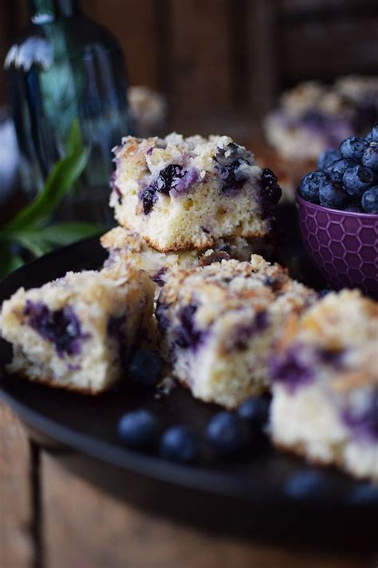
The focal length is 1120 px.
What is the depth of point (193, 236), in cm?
43.3
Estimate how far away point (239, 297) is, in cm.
37.3
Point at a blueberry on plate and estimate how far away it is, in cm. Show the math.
Location: (228, 434)
Edges: (218, 412), (236, 454)
Apparent span = sqrt((236 - 218)^2 + (454 - 412)^2) = 46 px
Physical span: about 1.4 cm
Distance from the camera = focal length * physical span / apparent span = 1120 * 1.4 / 46 = 34.1 cm
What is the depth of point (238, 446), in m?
0.340
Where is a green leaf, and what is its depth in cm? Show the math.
Location: (51, 191)
Edges: (12, 231), (88, 149)
Apparent span = sqrt((88 - 12)^2 + (231 - 149)^2) = 112 px
Physical span: about 5.5 cm
Distance from the camera = focal length * physical span / apparent span = 1120 * 5.5 / 112 = 55.0 cm
